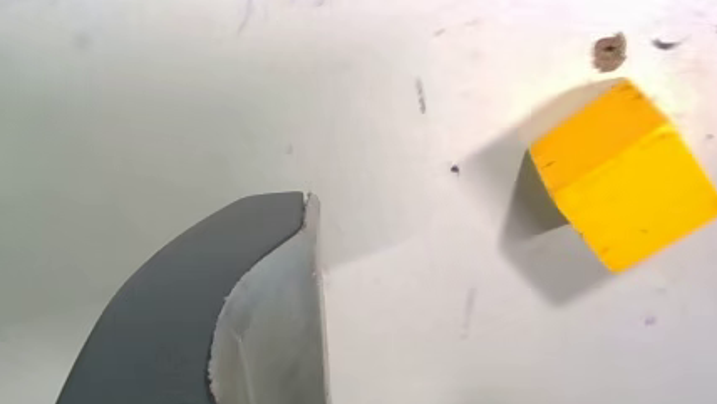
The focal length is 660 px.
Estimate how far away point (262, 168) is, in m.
0.255
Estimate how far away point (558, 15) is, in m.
0.213
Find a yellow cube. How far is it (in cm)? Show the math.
Pixel: (620, 173)
Opposite edges: (578, 112), (668, 243)
Span in pixels = sqrt((668 - 578)**2 + (243 - 112)**2) = 159 px
Actual span ~ 5.3 cm
Depth = focal length * actual span / span in pixels = 660 * 5.3 / 159 = 22.0 cm
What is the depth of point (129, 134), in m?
0.253
